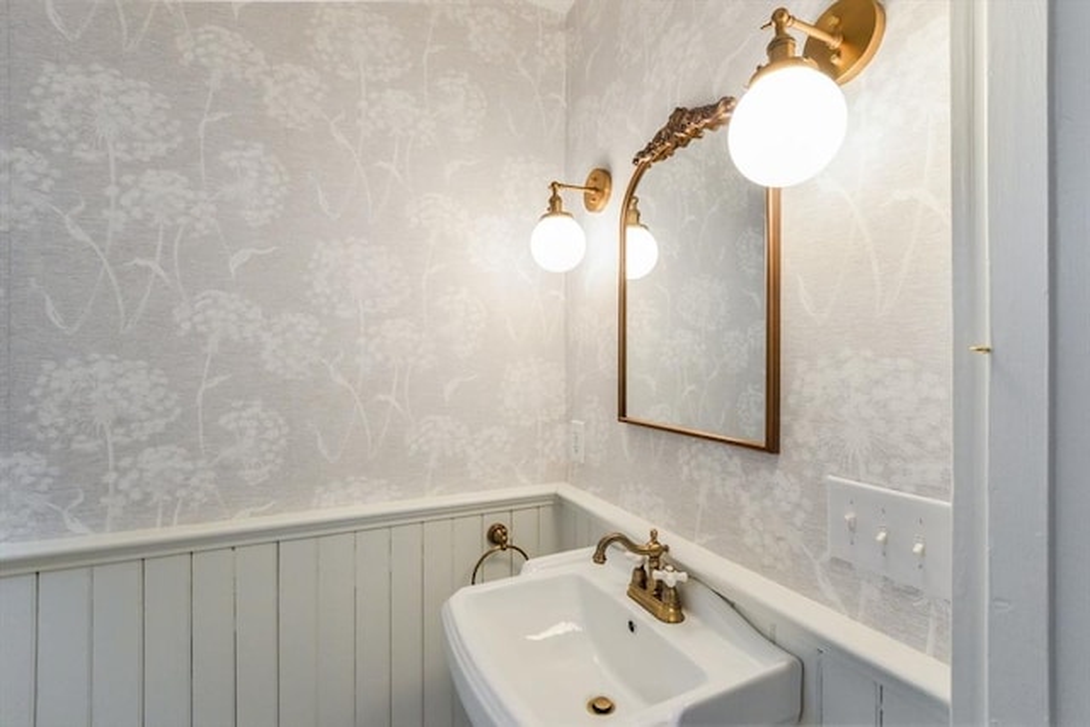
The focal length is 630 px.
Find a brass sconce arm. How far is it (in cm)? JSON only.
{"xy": [803, 26], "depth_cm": 77.3}
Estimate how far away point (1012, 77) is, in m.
0.468
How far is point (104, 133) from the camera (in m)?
1.114
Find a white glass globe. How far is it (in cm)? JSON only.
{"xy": [787, 126], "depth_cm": 75.7}
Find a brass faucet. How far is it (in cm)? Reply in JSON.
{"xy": [649, 576], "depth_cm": 104.4}
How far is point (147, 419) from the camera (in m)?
1.146
